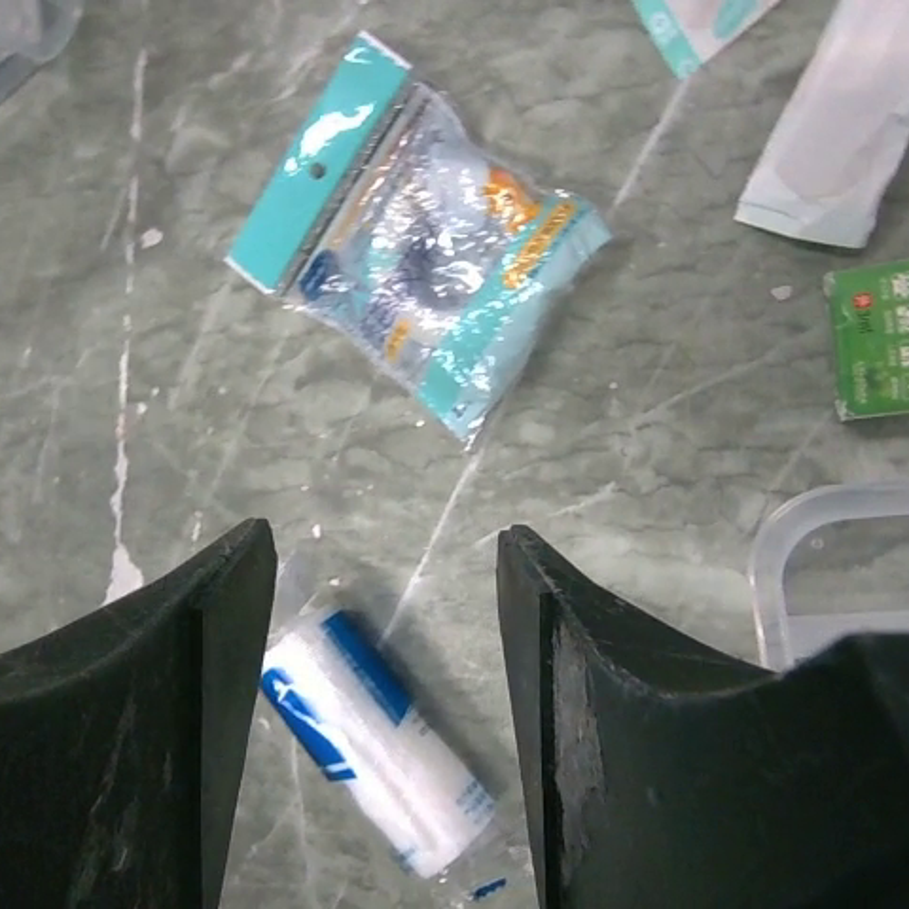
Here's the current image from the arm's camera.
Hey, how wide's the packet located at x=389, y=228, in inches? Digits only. 2.5
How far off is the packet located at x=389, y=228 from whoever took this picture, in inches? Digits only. 8.4
